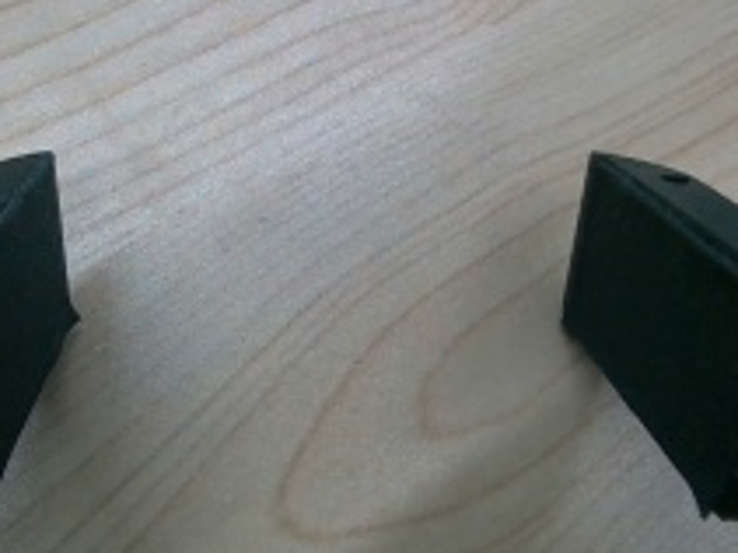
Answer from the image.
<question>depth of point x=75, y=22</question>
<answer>Approximately 121 millimetres.</answer>
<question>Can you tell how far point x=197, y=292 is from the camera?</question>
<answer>Approximately 107 millimetres.</answer>
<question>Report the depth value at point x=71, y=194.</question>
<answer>Approximately 110 millimetres.</answer>
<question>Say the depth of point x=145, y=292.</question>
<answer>Approximately 106 millimetres.</answer>
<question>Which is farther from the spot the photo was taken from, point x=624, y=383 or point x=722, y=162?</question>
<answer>Point x=722, y=162.</answer>
